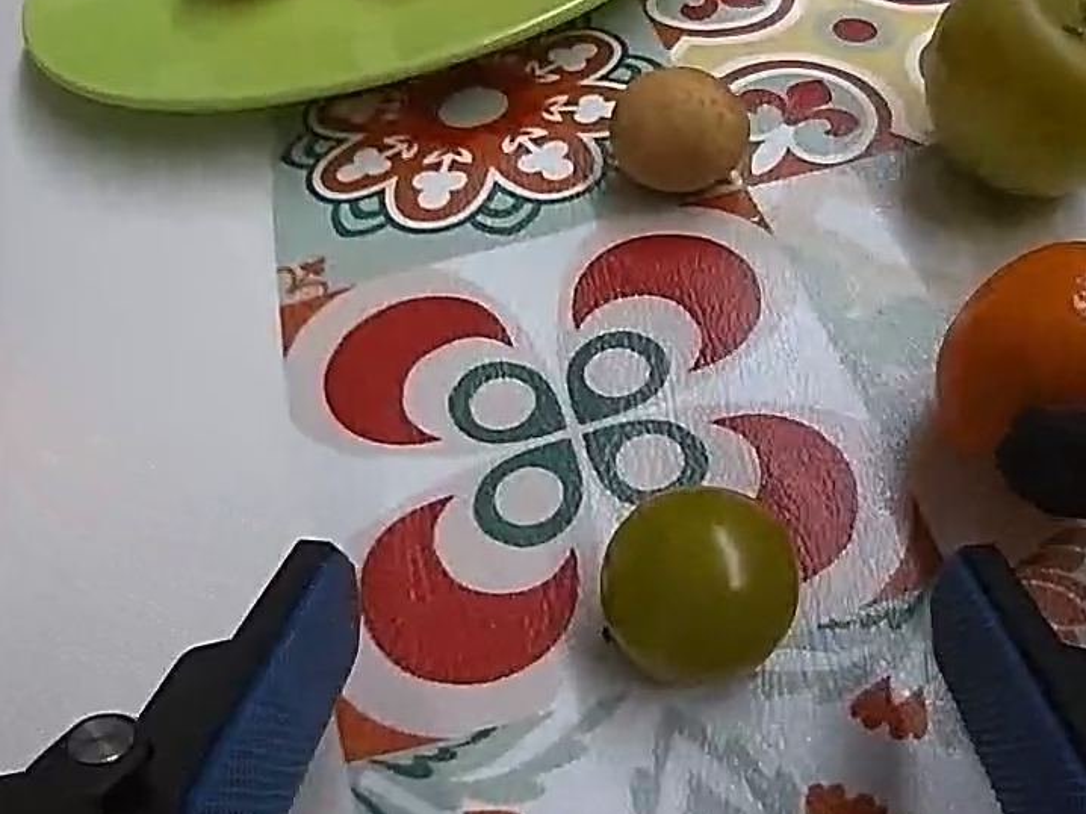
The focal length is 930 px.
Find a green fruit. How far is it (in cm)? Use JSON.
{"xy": [701, 583], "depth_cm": 11.7}
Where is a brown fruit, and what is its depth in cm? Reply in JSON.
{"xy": [681, 129], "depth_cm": 17.7}
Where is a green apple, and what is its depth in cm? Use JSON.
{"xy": [1036, 80], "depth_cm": 15.9}
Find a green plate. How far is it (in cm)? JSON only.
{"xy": [201, 43], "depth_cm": 22.2}
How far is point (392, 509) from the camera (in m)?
0.149
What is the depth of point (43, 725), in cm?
12.2
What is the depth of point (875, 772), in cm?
12.1
